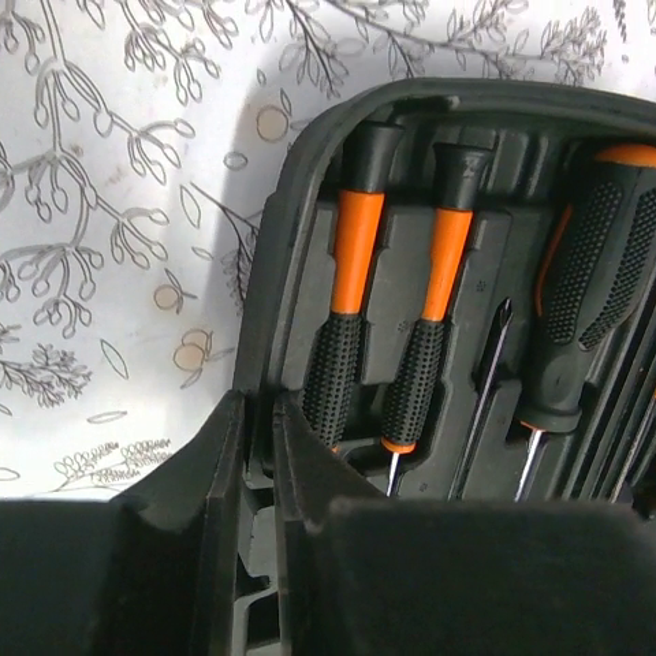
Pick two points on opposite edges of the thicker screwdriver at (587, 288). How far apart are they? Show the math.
True size ≈ 10.1 cm
Edge pixels: (530, 434), (644, 146)
Size in the image = √((644 − 530)² + (434 − 146)²) = 310 px
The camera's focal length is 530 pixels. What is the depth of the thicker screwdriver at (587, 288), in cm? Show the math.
Depth = focal length × true size ÷ size in the image = 530 × 10.1 ÷ 310 = 17.3 cm
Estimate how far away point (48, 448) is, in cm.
15.2
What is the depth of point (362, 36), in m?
0.140
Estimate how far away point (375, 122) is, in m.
0.125
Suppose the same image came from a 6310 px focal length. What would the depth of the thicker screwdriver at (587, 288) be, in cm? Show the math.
Depth = focal length × true size ÷ size in the image = 6310 × 10.1 ÷ 310 = 205.6 cm
